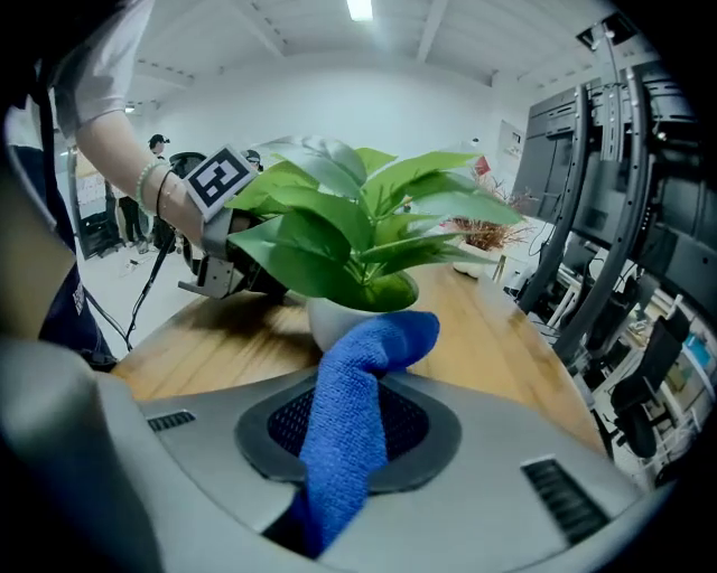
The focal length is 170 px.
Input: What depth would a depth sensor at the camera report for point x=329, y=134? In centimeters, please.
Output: About 151.6 centimetres.
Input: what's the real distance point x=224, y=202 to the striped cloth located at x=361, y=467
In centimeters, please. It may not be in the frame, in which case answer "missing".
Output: missing
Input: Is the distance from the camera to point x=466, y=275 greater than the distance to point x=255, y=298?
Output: Yes
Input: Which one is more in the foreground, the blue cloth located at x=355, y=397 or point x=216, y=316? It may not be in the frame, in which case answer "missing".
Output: Going with the blue cloth located at x=355, y=397.
